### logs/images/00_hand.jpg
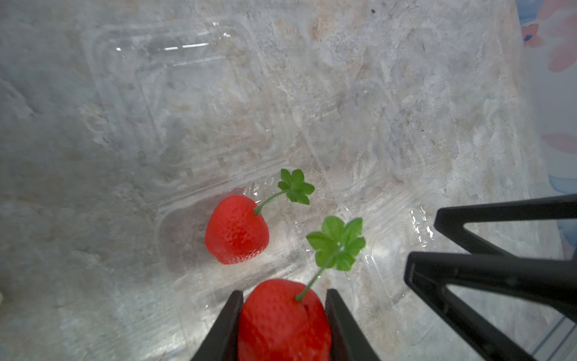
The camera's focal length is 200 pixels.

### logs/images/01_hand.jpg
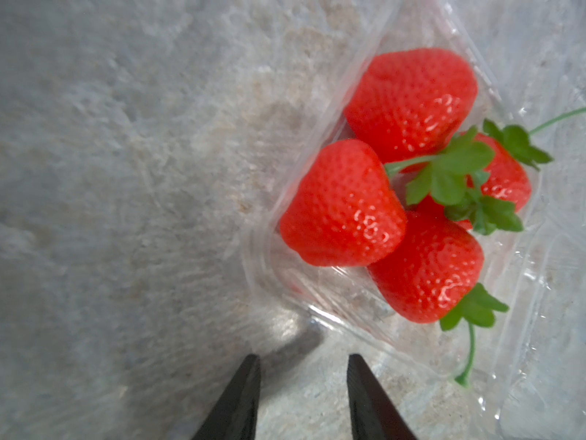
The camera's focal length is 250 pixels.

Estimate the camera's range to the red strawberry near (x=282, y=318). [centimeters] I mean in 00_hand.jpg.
7.2
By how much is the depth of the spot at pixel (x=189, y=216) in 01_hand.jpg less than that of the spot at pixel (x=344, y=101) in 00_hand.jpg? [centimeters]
10.5
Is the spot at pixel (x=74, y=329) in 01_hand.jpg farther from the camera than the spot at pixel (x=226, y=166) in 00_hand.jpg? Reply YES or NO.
NO
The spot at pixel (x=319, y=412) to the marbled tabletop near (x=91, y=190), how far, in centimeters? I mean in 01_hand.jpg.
12.0
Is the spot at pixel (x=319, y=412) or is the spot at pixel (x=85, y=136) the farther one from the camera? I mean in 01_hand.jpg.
spot at pixel (x=319, y=412)
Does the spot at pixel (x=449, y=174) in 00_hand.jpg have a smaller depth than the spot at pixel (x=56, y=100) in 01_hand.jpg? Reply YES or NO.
NO
